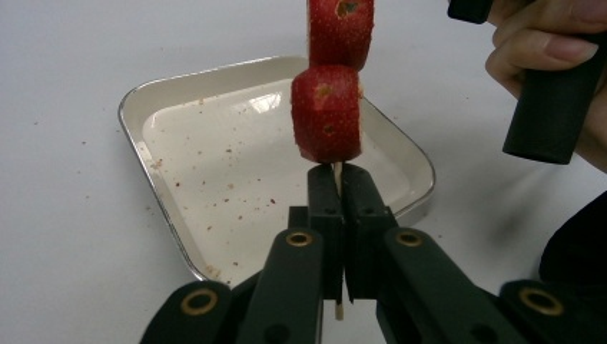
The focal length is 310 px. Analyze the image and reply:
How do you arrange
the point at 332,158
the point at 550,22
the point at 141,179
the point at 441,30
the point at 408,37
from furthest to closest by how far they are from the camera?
the point at 441,30
the point at 408,37
the point at 141,179
the point at 550,22
the point at 332,158

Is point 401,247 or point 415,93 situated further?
point 415,93

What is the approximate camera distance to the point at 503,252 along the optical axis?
0.585ft

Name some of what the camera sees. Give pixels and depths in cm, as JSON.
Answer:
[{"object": "shallow metal tray", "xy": [135, 101], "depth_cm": 18.4}, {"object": "thin wooden skewer", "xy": [337, 169], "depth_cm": 9.6}]

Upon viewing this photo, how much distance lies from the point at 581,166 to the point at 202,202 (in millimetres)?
291

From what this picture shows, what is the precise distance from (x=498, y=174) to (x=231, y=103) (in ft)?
0.652

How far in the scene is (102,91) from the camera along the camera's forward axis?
20.7cm

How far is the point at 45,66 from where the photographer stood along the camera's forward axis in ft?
0.695

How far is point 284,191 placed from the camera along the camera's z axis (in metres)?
0.175

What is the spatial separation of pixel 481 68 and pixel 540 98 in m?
0.233

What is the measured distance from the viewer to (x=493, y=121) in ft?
0.882

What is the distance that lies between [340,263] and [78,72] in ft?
0.767

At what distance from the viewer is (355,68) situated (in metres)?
0.093

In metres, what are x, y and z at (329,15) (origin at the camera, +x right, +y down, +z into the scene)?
(0.008, -0.042, 0.083)

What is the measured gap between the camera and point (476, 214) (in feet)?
0.637

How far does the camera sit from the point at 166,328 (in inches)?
1.98

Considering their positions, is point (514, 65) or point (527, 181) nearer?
point (514, 65)

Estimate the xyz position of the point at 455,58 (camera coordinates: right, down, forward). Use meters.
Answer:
(0.169, -0.125, 0.339)
